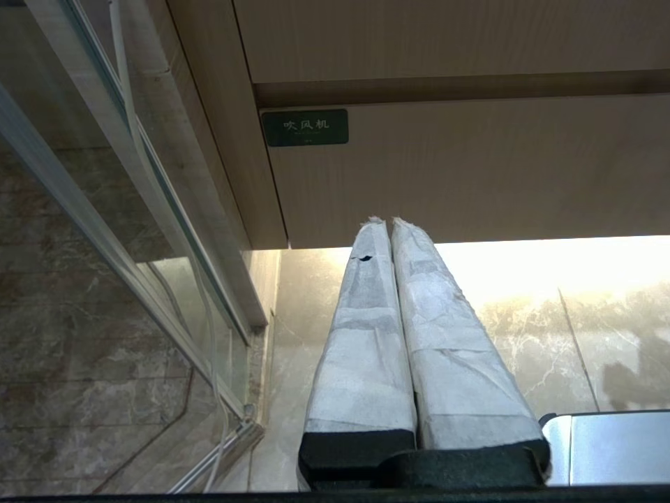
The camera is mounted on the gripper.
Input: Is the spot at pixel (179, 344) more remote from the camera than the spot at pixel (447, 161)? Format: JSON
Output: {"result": false}
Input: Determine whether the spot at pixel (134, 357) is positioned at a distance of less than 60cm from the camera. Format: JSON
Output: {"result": false}
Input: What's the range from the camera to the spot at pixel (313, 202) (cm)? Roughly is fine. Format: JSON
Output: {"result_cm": 67}
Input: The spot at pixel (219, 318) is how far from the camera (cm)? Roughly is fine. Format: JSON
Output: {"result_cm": 67}
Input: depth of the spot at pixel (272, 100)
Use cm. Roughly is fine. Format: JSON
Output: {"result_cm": 53}
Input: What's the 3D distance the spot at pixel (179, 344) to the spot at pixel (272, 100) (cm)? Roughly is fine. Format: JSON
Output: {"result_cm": 29}
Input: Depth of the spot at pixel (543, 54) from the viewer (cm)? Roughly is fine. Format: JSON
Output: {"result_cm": 48}
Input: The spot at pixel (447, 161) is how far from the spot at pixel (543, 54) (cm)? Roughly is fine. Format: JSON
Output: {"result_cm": 17}
